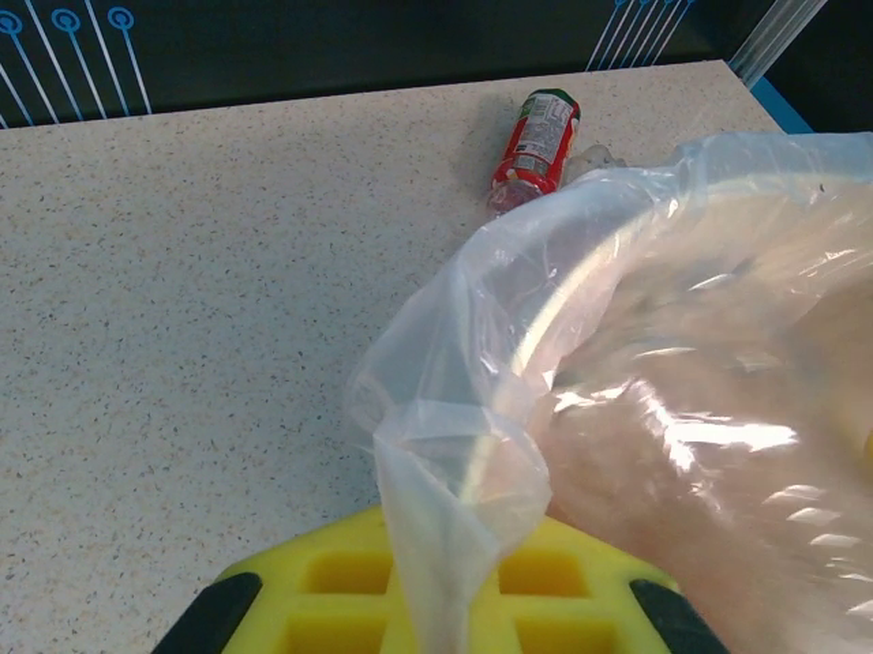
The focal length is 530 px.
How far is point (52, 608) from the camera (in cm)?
29.8
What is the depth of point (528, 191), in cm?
46.6
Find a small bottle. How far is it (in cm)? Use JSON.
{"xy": [528, 173], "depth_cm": 46.2}
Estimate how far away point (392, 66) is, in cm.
54.1
